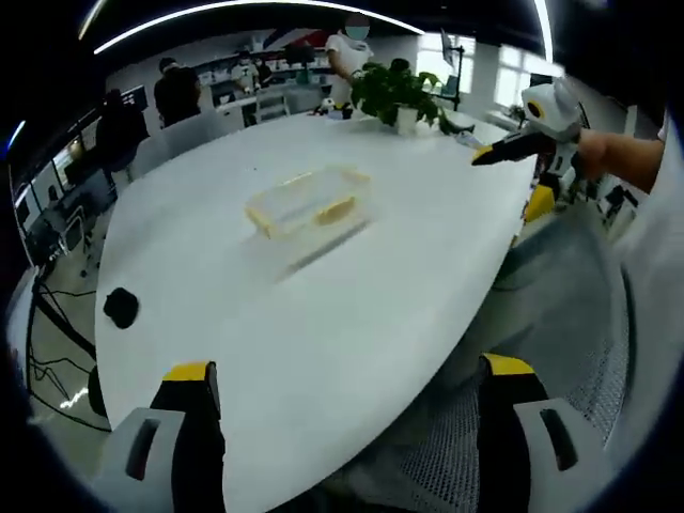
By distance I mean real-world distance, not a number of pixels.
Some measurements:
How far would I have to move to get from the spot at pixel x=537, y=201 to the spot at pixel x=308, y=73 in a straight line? roughly 4.39m
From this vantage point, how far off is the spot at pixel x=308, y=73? It's about 3.01m away.
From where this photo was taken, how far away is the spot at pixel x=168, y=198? I'd estimate 0.49m.
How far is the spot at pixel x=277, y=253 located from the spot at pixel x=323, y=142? They're about 0.51m apart.
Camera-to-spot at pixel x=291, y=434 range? About 0.17m from the camera.
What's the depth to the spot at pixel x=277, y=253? Maybe 0.33m.
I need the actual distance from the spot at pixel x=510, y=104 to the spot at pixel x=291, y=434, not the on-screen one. Close to 5.58m.
